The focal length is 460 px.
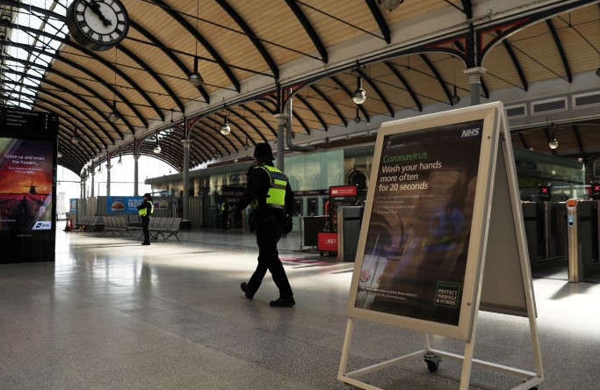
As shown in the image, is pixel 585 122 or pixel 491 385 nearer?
pixel 491 385

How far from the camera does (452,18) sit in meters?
13.6

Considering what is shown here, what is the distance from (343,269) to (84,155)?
46.6 meters

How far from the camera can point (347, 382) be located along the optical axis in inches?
98.6

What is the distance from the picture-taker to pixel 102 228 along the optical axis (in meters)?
26.6

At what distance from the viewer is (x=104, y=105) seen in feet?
105

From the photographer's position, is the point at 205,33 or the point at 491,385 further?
the point at 205,33

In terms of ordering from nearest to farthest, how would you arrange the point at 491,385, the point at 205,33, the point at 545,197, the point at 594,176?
the point at 491,385
the point at 545,197
the point at 205,33
the point at 594,176

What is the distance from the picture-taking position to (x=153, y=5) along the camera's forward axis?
709 inches

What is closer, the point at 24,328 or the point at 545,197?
the point at 24,328

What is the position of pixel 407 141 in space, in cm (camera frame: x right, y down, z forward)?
(63, -31, 271)

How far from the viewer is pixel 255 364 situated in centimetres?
320

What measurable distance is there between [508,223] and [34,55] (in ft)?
96.2

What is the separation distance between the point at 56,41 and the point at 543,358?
26214mm

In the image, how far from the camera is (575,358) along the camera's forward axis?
3.29 metres

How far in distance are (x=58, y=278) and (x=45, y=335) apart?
4.10 meters

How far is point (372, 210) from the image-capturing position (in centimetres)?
272

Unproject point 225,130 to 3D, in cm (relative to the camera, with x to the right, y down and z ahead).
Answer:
(-319, -275, 1955)

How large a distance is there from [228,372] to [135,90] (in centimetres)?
2721

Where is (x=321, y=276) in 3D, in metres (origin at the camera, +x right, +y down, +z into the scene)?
(0.38, 1.41, 7.91)

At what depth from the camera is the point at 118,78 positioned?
2603 cm

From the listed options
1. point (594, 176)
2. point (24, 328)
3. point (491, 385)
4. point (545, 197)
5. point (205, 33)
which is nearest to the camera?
point (491, 385)

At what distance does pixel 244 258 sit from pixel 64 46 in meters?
18.9
